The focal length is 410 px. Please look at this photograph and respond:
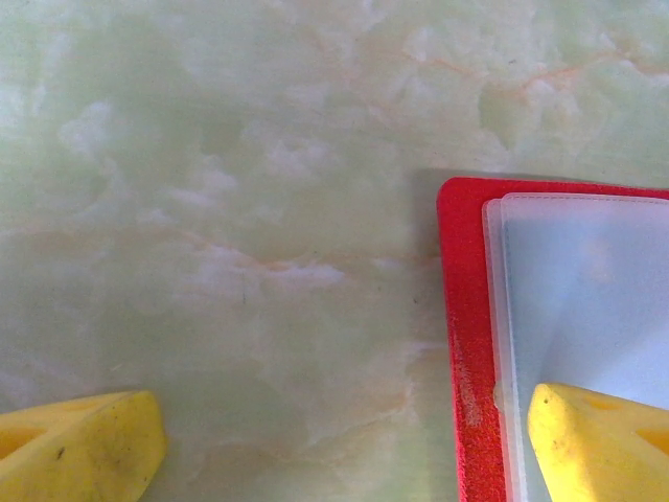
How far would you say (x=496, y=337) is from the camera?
0.337ft

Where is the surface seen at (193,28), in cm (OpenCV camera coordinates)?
(-3.7, -5.9, 10.8)

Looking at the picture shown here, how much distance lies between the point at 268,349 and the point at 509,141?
0.297ft

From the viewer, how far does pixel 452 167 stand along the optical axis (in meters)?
0.116

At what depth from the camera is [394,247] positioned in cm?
10.9

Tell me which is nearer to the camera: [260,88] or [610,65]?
[260,88]

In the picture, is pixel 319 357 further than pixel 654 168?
No

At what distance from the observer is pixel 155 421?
88mm

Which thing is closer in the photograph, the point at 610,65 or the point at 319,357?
the point at 319,357

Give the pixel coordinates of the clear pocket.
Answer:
(585, 294)

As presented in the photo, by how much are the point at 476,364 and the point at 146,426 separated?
7.7 cm

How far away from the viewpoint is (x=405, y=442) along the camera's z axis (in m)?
0.101

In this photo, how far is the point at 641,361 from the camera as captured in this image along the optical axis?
0.105 m

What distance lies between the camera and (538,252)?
105mm

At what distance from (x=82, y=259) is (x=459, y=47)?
0.118 meters

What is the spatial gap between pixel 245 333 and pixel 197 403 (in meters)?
0.019

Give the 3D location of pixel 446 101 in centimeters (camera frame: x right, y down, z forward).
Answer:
(3.3, -4.3, 11.9)

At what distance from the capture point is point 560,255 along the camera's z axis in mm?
106
